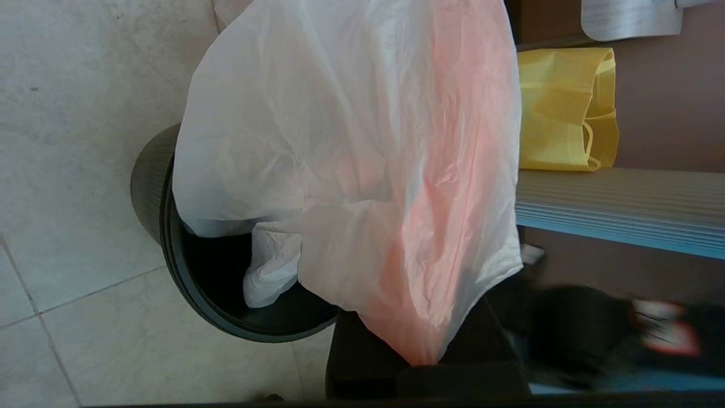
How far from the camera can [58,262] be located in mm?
469

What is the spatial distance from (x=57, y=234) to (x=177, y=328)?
8.66 inches

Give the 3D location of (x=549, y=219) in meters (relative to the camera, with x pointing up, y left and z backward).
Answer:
(-0.018, -0.359, -0.704)

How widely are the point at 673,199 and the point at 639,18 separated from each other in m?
0.295

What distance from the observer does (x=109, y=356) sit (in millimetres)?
527

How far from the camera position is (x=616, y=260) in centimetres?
85.5

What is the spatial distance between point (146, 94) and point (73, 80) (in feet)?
0.265

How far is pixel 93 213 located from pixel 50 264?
0.259 ft

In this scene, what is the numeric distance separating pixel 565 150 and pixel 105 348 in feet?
2.625

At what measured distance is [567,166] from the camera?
26.81 inches

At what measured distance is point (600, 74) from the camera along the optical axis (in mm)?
605

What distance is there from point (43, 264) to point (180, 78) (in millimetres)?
305

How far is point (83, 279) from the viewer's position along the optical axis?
19.34 inches

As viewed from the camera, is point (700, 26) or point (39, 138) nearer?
point (39, 138)

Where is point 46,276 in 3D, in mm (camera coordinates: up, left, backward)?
(-85, 400, -463)

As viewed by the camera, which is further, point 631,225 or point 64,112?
point 631,225

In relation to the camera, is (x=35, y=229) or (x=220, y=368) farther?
(x=220, y=368)

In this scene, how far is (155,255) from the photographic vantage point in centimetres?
54.6

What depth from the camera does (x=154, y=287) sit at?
1.816 ft

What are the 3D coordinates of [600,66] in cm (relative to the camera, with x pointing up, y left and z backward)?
(22.7, -37.8, -57.7)

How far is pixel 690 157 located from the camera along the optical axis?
74.4 cm
